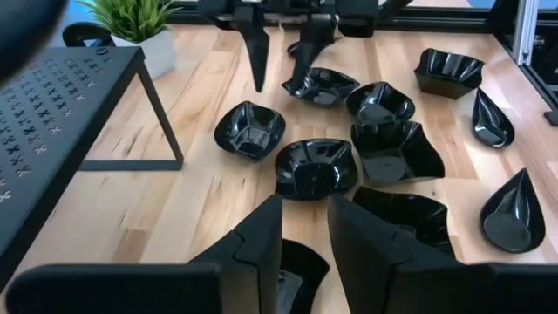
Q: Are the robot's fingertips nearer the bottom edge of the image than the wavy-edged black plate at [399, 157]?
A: Yep.
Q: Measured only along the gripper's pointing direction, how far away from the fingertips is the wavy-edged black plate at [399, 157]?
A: ~22.7 cm.
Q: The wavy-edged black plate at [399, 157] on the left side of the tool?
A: Nope.
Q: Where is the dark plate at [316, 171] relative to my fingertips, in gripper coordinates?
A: Right by 2.9 cm, down by 6.4 cm and forward by 19.5 cm.
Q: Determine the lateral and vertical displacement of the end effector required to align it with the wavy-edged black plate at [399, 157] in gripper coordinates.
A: Right by 13.3 cm and down by 5.9 cm.
